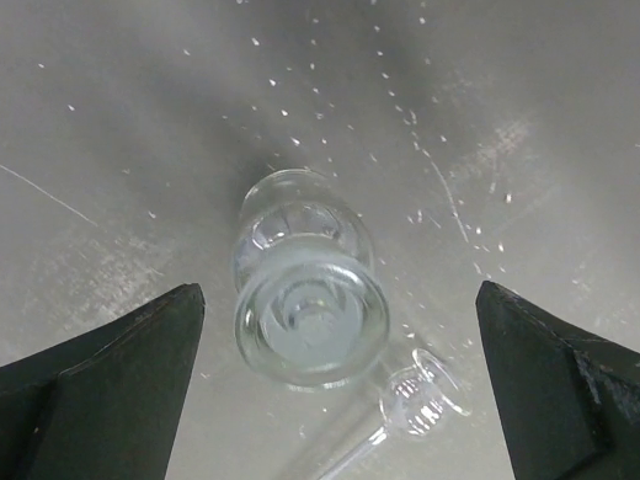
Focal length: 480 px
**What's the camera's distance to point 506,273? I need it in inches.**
around 8.5 in

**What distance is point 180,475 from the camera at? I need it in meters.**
around 0.235 m

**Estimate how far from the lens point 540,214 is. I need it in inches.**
around 8.2 in

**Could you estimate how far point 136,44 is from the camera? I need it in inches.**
around 6.8 in

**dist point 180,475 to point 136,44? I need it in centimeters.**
around 19.4 cm

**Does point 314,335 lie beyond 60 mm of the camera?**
yes

